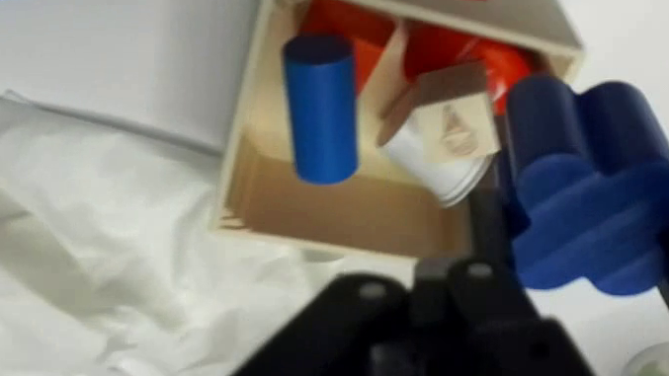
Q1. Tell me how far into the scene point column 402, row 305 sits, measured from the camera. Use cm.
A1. Roughly 11.9 cm

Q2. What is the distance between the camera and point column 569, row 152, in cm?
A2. Roughly 14.0 cm

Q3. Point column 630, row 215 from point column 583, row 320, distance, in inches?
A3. Roughly 14.8 in

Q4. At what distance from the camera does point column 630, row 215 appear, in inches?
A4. Roughly 5.6 in

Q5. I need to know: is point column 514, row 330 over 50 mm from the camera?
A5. Yep

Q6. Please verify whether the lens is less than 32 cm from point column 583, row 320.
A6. Nope

